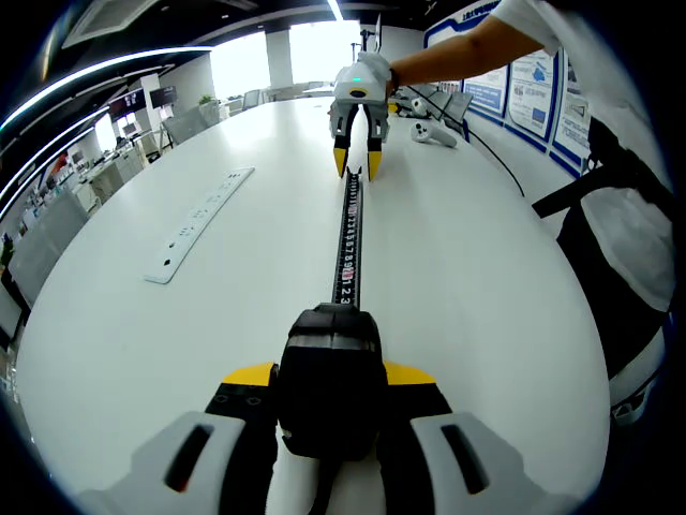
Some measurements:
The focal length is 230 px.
<question>Could you estimate how far the spot at pixel (459, 251) is from the camera? (in mm) Roughly is fine.</question>
<answer>It's about 232 millimetres away.</answer>
<question>Could you estimate how far the spot at pixel (464, 280) is from the camera? (in mm) Roughly is fine.</question>
<answer>It's about 203 millimetres away.</answer>
<question>Could you estimate how far the spot at pixel (318, 71) is from the camera? (in mm) Roughly is fine.</question>
<answer>It's about 3940 millimetres away.</answer>
<question>Could you estimate how far the spot at pixel (358, 92) is from the camera? (in mm) Roughly is fine.</question>
<answer>It's about 250 millimetres away.</answer>
<question>Could you estimate how far the spot at pixel (303, 73) is from the camera? (in mm) Roughly is fine.</question>
<answer>It's about 4001 millimetres away.</answer>
<question>Could you estimate how far the spot at pixel (252, 312) is from the camera? (in mm) Roughly is fine.</question>
<answer>It's about 186 millimetres away.</answer>
